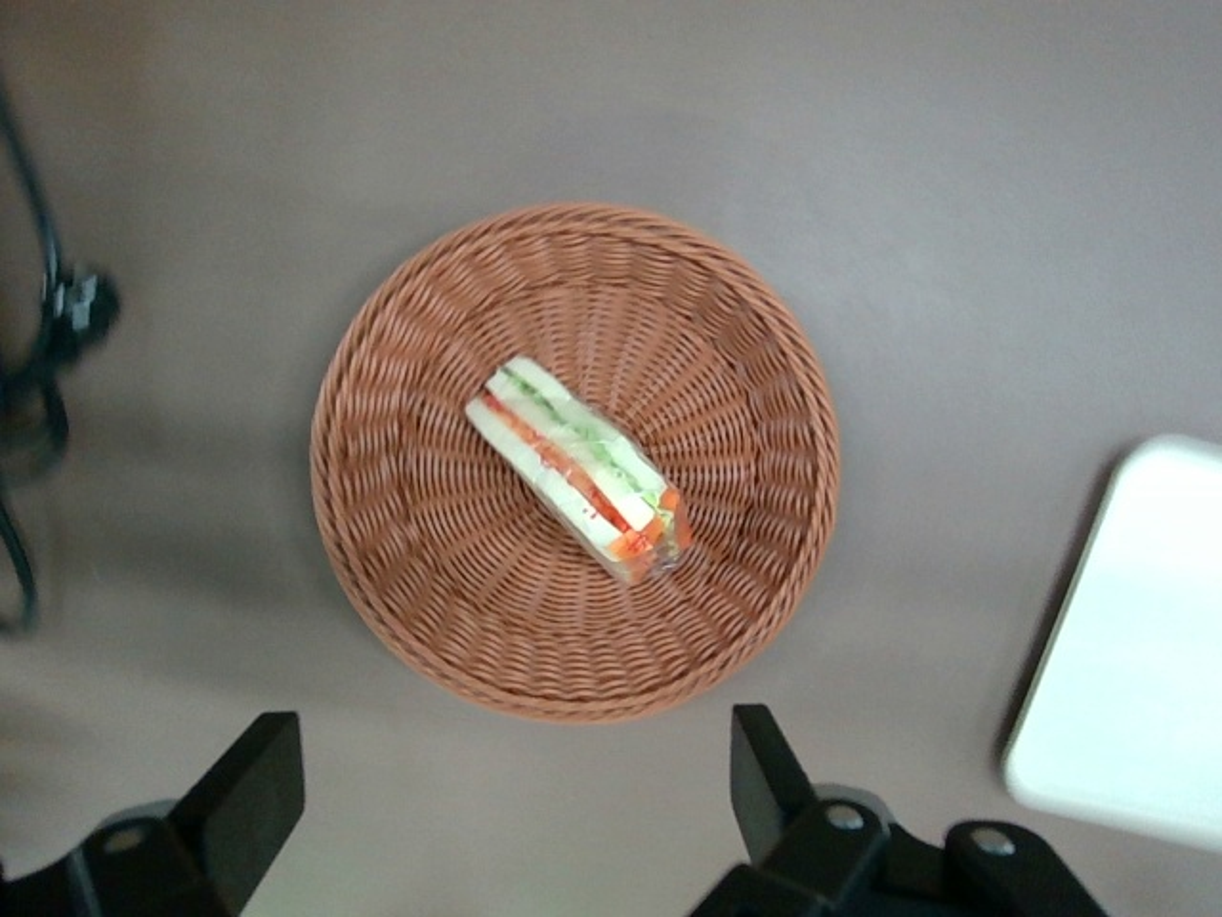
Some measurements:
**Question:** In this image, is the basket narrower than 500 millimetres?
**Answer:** yes

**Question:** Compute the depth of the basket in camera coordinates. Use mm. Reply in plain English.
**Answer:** Maybe 445 millimetres.

